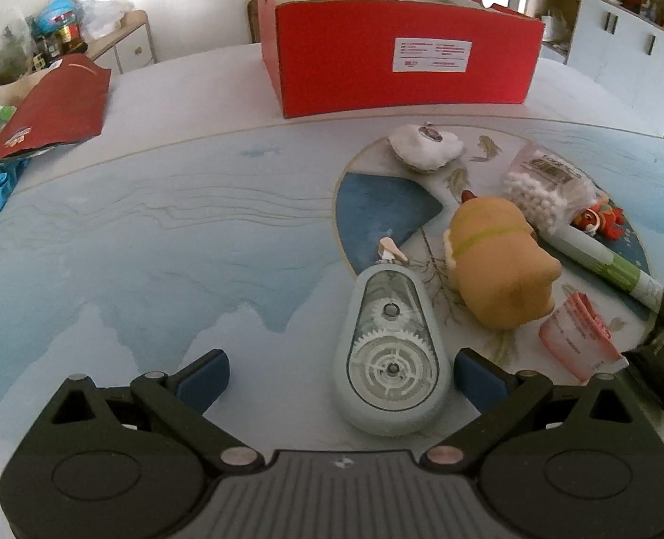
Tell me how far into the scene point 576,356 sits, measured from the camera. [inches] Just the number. 5.3
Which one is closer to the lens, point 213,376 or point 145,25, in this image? point 213,376
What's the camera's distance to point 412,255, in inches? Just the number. 7.6
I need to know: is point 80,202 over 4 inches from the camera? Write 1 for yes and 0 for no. 1
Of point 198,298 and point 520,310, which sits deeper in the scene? point 198,298
